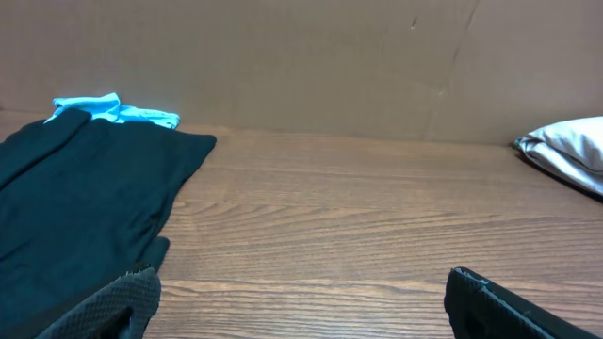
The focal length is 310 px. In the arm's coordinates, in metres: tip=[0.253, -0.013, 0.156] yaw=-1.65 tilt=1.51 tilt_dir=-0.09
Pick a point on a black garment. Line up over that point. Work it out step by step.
Black garment: pixel (95, 173)
Where the gripper would land: below the picture
Gap right in the picture ≈ -0.248 m
Gap up in the picture ≈ 0.268 m
Picture right, in the arm's axes = (cos(yaw), sin(yaw)) = (cos(-1.65), sin(-1.65)) = (-0.079, -0.997)
Picture up, in the arm's axes = (-sin(yaw), cos(yaw)) = (0.997, -0.079)
Move = gap right * picture right + gap up * picture up = -0.248 * (-0.079, -0.997) + 0.268 * (0.997, -0.079) = (0.287, 0.226) m
Target = tip + move = (0.253, -0.013) + (0.287, 0.226) = (0.540, 0.213) m
Distance to move = sqrt(0.287^2 + 0.226^2) = 0.365 m
Lined up already (within 0.02 m)? 0.365 >= 0.02, so no
